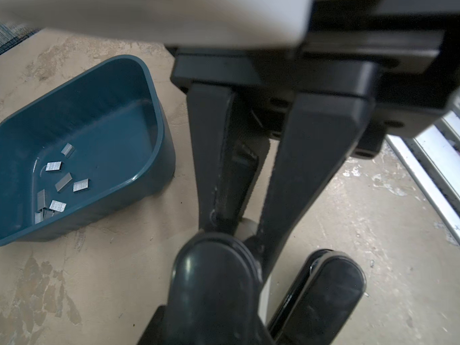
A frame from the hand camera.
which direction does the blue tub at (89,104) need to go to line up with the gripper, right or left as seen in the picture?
right

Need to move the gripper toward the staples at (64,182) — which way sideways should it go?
left

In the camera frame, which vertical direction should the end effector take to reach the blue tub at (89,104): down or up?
up

